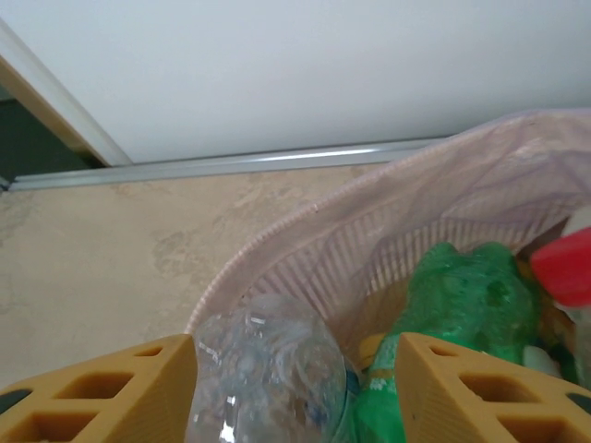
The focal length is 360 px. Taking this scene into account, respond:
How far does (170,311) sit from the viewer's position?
513mm

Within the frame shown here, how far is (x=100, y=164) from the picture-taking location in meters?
0.832

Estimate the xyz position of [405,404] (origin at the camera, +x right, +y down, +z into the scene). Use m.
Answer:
(0.027, 0.045, 0.088)

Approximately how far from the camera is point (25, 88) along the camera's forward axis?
0.665 meters

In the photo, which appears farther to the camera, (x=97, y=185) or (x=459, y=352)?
(x=97, y=185)

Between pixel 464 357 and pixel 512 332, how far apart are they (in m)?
0.104

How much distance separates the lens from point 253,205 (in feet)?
1.903

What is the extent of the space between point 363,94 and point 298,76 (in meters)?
0.106

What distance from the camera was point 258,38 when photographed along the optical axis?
0.520 m

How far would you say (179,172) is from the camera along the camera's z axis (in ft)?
2.213

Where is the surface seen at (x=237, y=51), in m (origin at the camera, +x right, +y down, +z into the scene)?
(-0.083, -0.252, 0.542)

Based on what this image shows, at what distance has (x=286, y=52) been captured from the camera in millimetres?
532

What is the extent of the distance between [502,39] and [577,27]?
8.0cm

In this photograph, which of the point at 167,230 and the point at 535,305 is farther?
the point at 167,230

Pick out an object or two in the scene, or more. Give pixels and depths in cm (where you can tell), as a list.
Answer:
- clear bottle [268, 369]
- pink liner [480, 185]: 18.9 cm
- green bottle [462, 285]: 16.8 cm

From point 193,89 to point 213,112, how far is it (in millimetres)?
53

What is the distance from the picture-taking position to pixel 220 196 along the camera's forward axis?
0.611 metres

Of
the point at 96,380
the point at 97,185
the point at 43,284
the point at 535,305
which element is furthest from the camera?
the point at 97,185
